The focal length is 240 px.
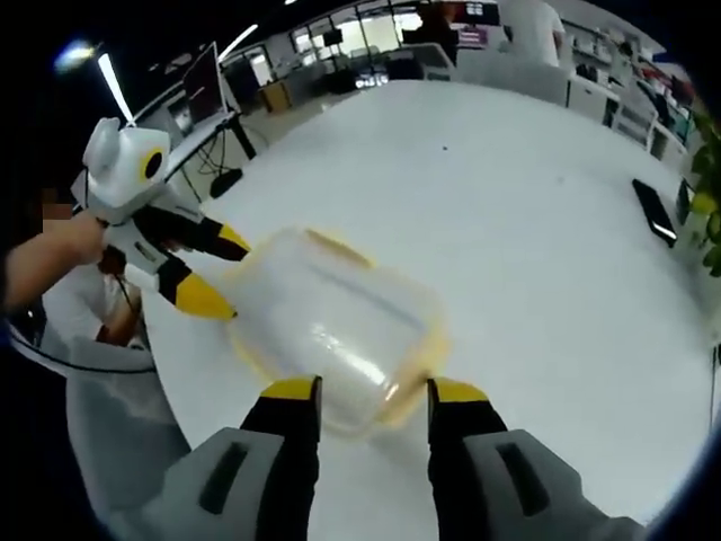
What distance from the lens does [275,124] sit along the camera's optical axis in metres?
3.184

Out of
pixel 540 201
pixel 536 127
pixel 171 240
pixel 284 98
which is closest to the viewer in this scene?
pixel 171 240

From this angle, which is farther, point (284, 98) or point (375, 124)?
point (284, 98)

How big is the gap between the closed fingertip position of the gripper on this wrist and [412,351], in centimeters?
6.4

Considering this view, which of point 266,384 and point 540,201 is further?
point 540,201

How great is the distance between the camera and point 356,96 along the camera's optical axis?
0.710m

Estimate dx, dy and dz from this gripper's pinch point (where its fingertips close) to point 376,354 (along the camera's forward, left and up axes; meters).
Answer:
(0.062, 0.006, -0.011)

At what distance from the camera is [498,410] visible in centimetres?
14.8

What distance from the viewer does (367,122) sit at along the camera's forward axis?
0.497 m

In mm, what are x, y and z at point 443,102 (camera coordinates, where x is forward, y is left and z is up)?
(514, -203, 480)

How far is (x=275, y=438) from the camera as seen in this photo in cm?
5.3

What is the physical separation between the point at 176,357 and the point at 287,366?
0.209 m

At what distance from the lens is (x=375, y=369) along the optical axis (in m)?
0.183

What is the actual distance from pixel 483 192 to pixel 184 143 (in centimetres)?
84.6

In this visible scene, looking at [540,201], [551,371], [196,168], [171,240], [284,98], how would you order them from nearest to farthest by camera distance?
[551,371] < [171,240] < [540,201] < [196,168] < [284,98]

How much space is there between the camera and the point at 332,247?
0.903 ft

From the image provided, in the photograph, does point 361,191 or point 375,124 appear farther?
point 375,124

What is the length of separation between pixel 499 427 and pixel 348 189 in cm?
34.1

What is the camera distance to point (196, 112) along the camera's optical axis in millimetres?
495

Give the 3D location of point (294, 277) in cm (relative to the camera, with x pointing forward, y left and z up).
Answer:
(26.3, 8.6, -0.4)

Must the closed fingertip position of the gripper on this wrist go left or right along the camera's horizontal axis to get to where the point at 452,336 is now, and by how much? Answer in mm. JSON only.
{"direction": "right", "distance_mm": 59}

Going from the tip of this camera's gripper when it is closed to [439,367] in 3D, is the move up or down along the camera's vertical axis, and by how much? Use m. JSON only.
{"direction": "down", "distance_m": 0.022}

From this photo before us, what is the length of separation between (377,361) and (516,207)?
9.71 inches

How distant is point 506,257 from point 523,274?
0.085 feet

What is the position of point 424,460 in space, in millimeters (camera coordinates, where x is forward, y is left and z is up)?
(141, -42, -145)

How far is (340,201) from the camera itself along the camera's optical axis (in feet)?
1.076

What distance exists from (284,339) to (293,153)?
1.456 ft
